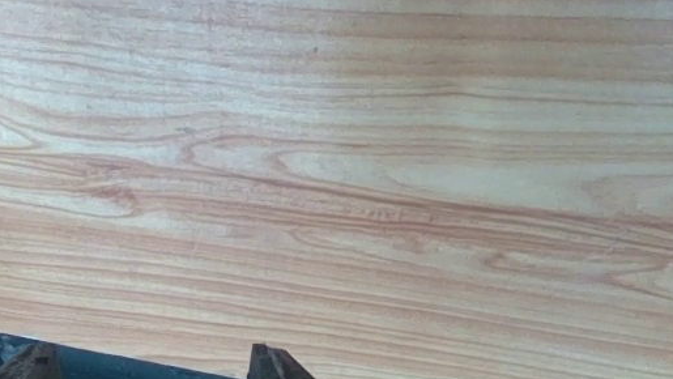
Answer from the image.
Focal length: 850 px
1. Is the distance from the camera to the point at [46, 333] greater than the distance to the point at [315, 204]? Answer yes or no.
yes
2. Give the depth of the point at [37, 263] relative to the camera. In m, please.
0.256m
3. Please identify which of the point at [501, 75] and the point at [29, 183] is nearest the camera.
the point at [501, 75]
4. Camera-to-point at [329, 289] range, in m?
0.241m
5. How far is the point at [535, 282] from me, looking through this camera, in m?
0.230m
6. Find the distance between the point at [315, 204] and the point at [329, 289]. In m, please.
0.026m
